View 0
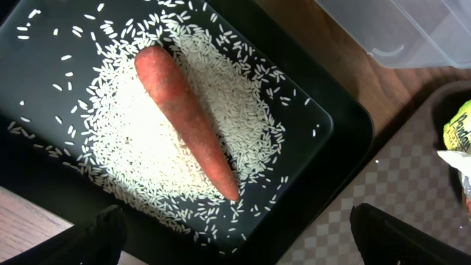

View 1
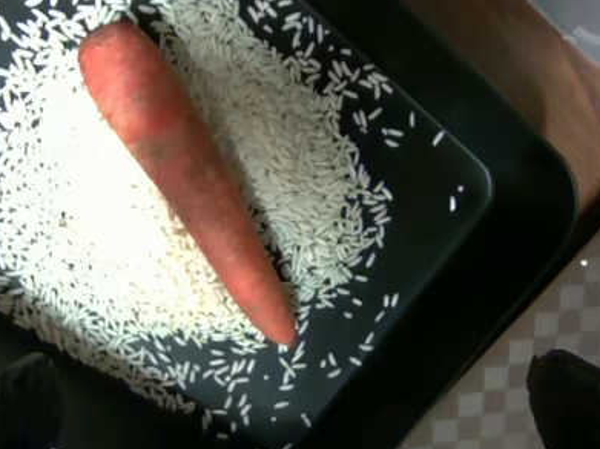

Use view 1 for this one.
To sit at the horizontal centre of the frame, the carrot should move right.
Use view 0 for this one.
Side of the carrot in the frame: left.
